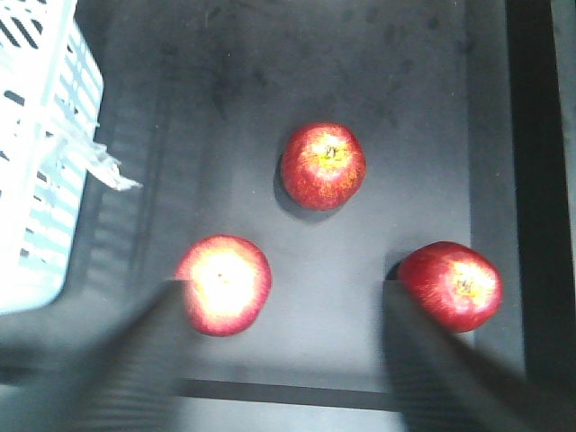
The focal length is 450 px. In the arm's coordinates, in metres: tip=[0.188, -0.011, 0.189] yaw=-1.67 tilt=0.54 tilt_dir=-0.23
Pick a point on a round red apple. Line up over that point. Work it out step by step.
Round red apple: at (227, 269)
Where the gripper would land: (255, 285)
Offset right in the image ≈ -0.023 m
Offset up in the image ≈ 0.013 m
Image right, in the arm's axes = (cos(yaw), sin(yaw)) = (cos(-1.67), sin(-1.67)) = (-0.099, -0.995)
Image up, in the arm's axes = (-sin(yaw), cos(yaw)) = (0.995, -0.099)
Move = offset right × image right + offset up × image up = -0.023 × (-0.099, -0.995) + 0.013 × (0.995, -0.099) = (0.015, 0.022) m
New position = tip + move = (0.188, -0.011) + (0.015, 0.022) = (0.203, 0.011) m
Length of the move = √(0.015² + 0.022²) = 0.027 m
Lined up before moving (within 0.02 m)? 0.027 ≥ 0.02, so no
